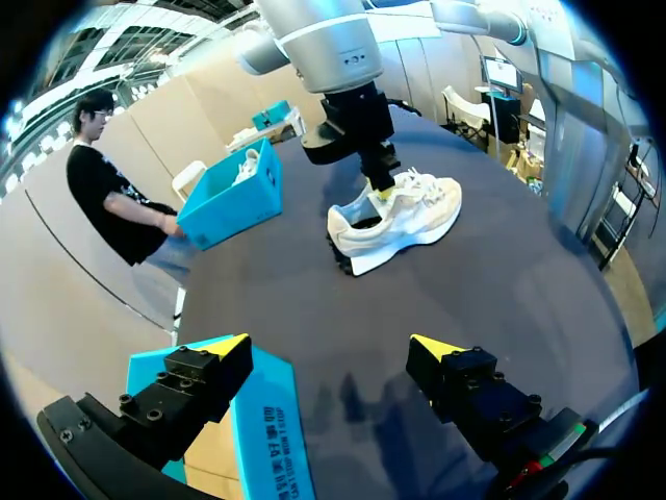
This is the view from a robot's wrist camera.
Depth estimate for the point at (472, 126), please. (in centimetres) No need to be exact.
142 cm
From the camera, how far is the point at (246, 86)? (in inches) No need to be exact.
71 in
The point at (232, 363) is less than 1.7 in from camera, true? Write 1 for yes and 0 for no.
0
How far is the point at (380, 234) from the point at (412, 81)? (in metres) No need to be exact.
2.33 m
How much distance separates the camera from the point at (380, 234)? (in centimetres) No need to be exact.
34 cm
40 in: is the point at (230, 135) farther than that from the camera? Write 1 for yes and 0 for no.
1
